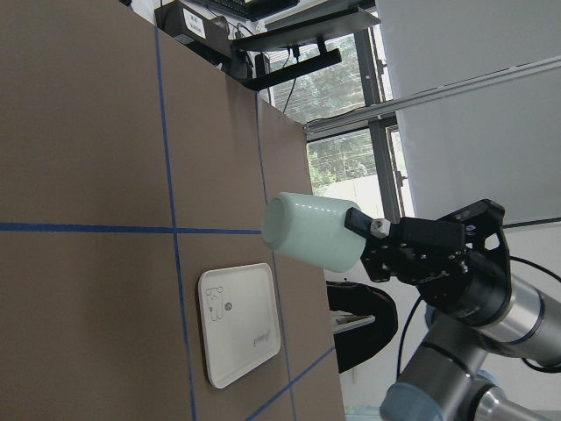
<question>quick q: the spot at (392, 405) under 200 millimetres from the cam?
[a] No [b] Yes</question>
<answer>[a] No</answer>
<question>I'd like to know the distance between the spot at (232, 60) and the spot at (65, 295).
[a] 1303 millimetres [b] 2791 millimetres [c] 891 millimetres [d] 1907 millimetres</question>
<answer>[c] 891 millimetres</answer>
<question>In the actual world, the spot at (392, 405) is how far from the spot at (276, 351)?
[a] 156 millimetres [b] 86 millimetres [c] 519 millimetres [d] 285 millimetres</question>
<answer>[c] 519 millimetres</answer>
